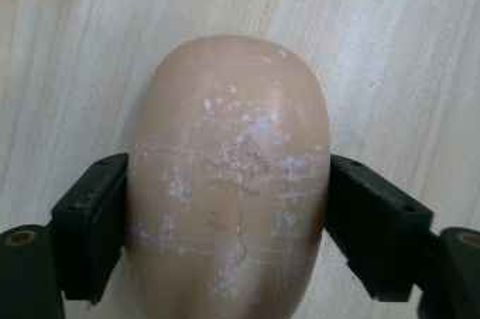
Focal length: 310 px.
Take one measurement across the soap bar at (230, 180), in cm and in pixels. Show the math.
True size: about 5.0 cm
Edges: (129, 178), (326, 183)
Size in the image = sqrt((326 - 129)^2 + (183 - 178)^2) = 197 px
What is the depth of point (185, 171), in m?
0.070
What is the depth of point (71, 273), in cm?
6.8
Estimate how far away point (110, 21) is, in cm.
10.3
